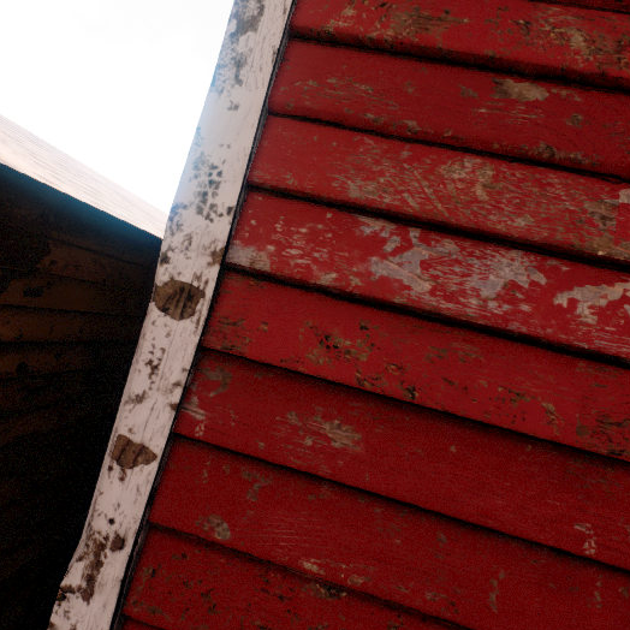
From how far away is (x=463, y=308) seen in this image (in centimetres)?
87

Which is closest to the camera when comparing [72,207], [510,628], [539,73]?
[510,628]

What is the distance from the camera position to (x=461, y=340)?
2.90ft

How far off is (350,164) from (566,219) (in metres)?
0.53

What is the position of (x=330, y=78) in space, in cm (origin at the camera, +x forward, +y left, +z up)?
(96, -4, 61)

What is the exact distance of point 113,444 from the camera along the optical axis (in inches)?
38.1

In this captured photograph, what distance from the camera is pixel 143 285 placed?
3.35 meters

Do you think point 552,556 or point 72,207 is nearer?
point 552,556

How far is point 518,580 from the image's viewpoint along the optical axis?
836mm

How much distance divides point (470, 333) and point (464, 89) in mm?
603

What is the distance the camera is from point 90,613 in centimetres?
95

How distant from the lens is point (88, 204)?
222cm

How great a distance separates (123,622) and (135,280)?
267 cm

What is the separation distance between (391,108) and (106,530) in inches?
48.0

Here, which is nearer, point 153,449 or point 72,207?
point 153,449

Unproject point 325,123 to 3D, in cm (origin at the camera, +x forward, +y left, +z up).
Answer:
(97, -3, 50)

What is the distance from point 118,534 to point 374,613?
61 cm

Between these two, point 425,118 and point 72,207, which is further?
point 72,207

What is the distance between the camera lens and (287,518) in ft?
3.01

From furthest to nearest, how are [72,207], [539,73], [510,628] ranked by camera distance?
[72,207] → [539,73] → [510,628]

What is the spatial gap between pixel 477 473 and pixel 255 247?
29.1 inches

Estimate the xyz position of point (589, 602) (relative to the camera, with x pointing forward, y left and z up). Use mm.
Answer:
(812, -584, -607)

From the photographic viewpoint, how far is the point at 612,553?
0.80 meters
